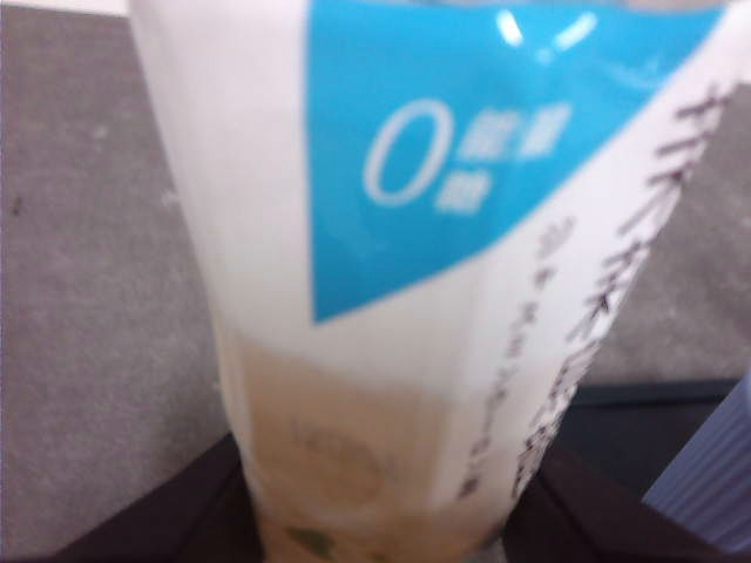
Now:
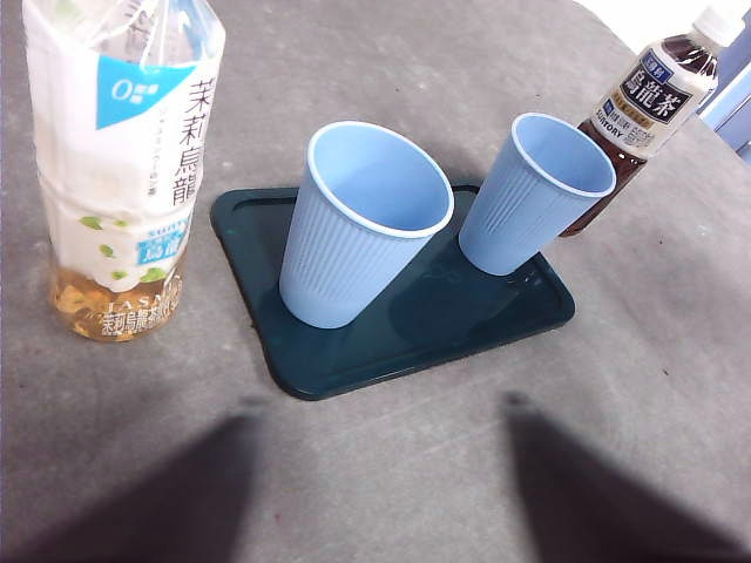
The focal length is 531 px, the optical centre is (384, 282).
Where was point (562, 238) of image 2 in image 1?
out of view
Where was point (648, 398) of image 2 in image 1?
out of view
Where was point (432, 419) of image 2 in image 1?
out of view
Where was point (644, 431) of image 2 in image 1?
out of view
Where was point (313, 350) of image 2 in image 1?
out of view
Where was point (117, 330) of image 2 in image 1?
out of view
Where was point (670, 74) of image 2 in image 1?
out of view
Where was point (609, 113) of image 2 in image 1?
out of view
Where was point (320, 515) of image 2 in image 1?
out of view
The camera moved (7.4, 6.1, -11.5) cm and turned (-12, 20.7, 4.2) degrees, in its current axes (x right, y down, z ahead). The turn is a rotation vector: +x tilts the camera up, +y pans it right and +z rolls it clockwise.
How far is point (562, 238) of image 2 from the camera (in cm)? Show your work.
In image 1: out of view, so can't triangulate
Depth by eye ~ 51.3 cm
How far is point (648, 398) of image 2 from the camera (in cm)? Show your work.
In image 1: out of view, so can't triangulate
Depth by eye ~ 42.5 cm
